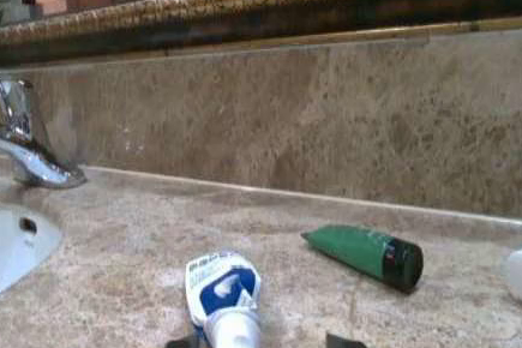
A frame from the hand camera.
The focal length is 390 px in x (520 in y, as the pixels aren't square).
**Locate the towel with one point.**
not in this picture

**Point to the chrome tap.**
[19, 139]

